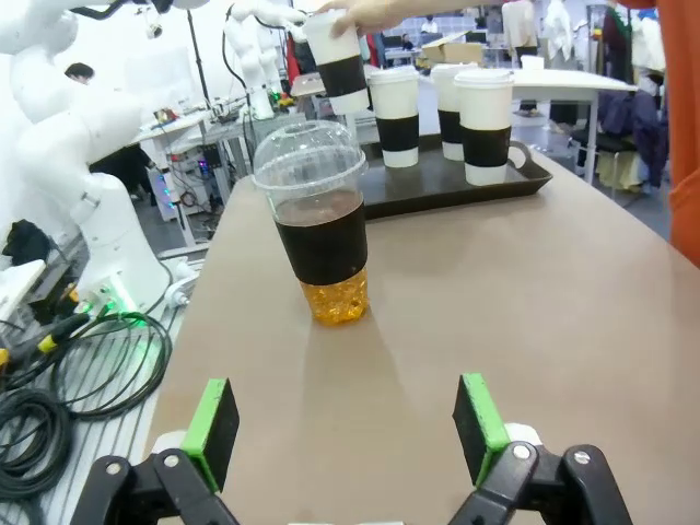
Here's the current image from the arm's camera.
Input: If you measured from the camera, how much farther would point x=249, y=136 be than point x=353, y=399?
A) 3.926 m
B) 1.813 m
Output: B
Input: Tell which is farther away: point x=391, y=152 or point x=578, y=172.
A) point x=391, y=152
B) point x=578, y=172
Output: B
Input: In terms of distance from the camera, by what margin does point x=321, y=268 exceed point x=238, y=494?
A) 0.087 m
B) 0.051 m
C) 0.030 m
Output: A
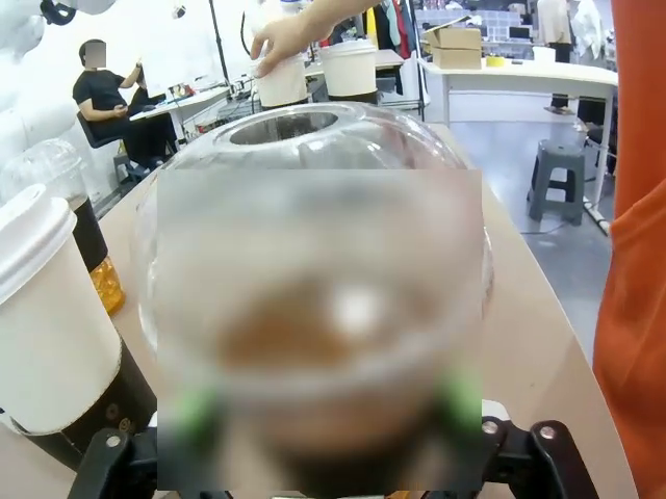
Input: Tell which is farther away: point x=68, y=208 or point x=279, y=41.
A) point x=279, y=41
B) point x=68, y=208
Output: A
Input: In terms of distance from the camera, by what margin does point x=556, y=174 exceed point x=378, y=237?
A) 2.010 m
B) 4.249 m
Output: A
